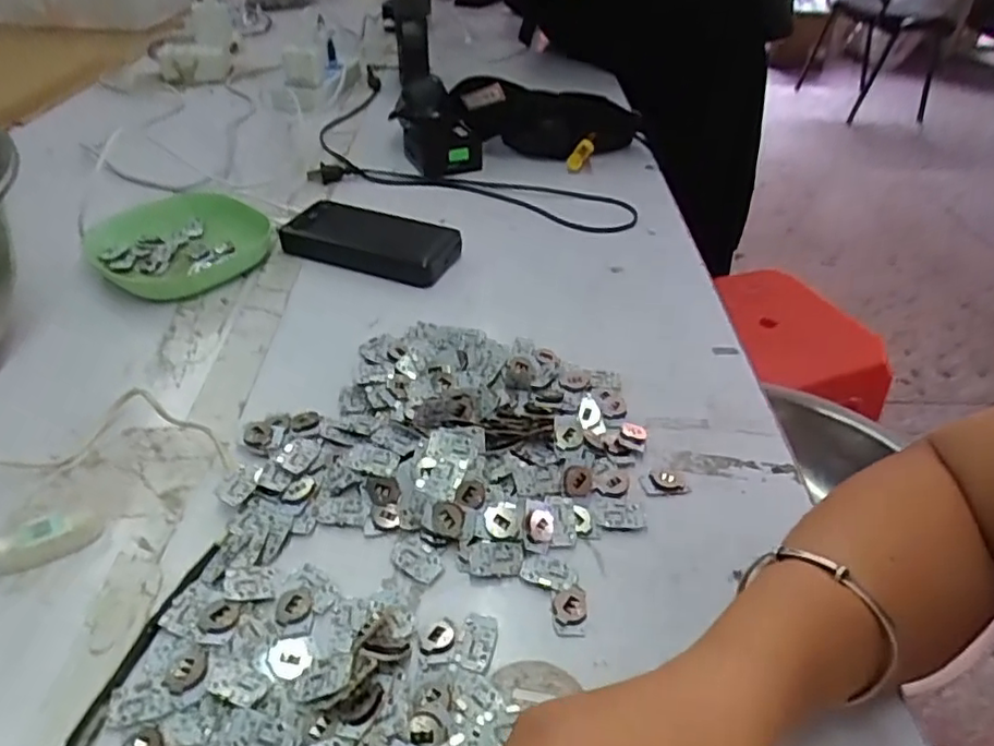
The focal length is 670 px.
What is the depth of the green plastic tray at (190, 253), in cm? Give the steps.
Edge pixels: (98, 272), (266, 216)
Physical span ≈ 15.9 cm
Apparent span = √((266 − 98)² + (272 − 216)²) = 177 px
Distance from the camera = focal length × physical span / apparent span = 670 × 15.9 / 177 = 60.2 cm
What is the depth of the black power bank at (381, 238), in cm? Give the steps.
Edge pixels: (285, 223), (455, 263)
Physical span ≈ 15.9 cm
Apparent span = √((455 − 285)² + (263 − 223)²) = 175 px
Distance from the camera = focal length × physical span / apparent span = 670 × 15.9 / 175 = 60.9 cm
